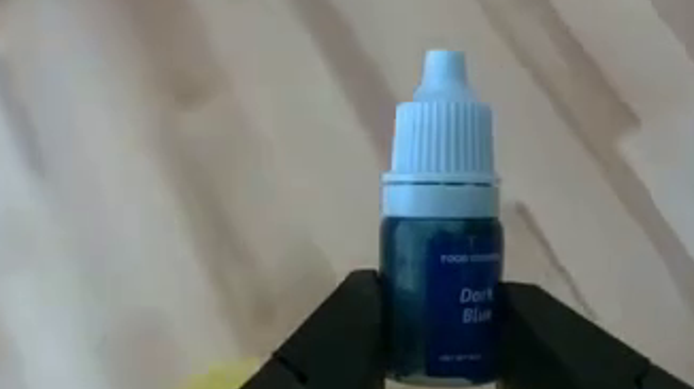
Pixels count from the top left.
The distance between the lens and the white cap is 10 centimetres.
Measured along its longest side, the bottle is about 5 centimetres.
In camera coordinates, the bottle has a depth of 10 centimetres.
